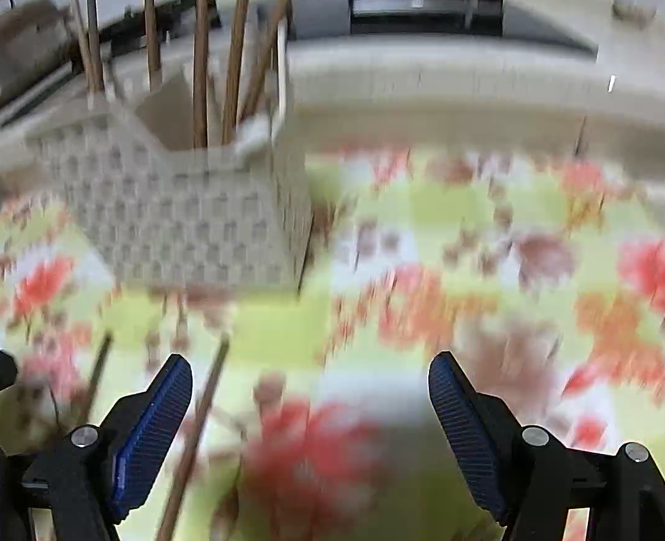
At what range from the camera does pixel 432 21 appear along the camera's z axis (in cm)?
34.7

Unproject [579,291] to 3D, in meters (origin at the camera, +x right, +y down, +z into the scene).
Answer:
(0.169, 0.015, 0.220)

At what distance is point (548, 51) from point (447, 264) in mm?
248

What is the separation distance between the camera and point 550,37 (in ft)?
0.97

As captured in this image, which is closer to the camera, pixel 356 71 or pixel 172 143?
pixel 172 143

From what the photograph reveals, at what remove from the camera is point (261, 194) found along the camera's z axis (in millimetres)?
178

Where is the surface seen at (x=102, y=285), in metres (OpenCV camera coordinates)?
(-0.188, 0.013, 0.270)

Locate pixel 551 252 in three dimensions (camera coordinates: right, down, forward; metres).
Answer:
(0.161, -0.012, 0.245)

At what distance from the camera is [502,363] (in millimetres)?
196

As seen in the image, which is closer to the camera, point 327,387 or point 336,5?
point 327,387

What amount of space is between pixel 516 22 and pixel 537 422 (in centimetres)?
42.2

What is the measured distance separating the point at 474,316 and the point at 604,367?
0.305ft

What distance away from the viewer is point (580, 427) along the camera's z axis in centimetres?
16.1

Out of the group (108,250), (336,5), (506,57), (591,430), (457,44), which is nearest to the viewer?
(591,430)

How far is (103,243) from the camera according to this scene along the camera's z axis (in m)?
0.22

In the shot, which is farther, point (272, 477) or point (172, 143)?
point (172, 143)

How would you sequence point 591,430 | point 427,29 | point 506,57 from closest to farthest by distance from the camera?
point 591,430 < point 506,57 < point 427,29

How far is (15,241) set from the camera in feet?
1.11

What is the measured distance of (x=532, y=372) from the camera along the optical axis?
0.618ft

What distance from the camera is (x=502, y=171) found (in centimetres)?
31.2

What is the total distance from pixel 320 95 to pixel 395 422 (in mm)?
248

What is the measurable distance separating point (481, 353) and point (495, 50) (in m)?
0.26

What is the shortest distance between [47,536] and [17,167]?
465 mm
